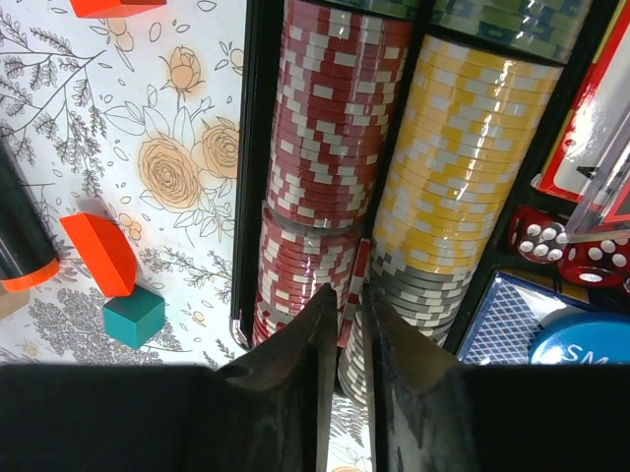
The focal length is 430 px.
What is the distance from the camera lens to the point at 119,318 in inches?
10.36

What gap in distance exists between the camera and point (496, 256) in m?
0.15

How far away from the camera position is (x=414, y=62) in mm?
130

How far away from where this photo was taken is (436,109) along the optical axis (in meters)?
0.12

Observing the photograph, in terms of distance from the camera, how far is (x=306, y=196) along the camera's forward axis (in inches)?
5.59

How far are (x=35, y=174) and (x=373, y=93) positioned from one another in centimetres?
24.0

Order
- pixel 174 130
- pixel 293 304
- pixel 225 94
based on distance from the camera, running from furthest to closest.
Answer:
pixel 174 130 → pixel 225 94 → pixel 293 304

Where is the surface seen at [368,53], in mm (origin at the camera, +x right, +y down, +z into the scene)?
(15, -51, 118)

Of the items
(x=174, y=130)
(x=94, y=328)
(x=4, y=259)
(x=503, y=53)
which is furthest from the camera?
(x=94, y=328)

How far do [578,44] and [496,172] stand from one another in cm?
4.0

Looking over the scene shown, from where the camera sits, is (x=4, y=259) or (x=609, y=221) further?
(x=4, y=259)

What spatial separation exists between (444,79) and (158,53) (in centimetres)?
14.3

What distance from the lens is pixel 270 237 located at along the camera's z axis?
0.523ft

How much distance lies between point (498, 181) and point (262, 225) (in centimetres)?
8.7

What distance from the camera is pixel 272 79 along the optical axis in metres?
0.15

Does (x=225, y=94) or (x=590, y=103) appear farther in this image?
(x=225, y=94)

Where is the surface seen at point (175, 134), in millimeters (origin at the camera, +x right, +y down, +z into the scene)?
(-68, -50, 216)

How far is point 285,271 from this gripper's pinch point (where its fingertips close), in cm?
2.7

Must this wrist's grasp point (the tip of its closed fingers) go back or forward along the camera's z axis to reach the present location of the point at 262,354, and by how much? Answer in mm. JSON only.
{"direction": "back", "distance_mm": 62}

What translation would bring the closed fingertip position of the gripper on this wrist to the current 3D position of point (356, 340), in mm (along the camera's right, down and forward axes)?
(5, 22, 20)

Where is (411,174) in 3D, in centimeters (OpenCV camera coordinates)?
(2.9, -1.9, 12.7)

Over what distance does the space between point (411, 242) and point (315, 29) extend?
2.69 inches

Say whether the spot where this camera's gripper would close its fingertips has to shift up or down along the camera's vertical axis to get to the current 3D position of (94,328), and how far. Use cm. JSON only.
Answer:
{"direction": "down", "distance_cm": 5.0}

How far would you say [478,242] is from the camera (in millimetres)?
133

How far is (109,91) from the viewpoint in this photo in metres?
0.22

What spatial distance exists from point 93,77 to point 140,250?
0.325 ft
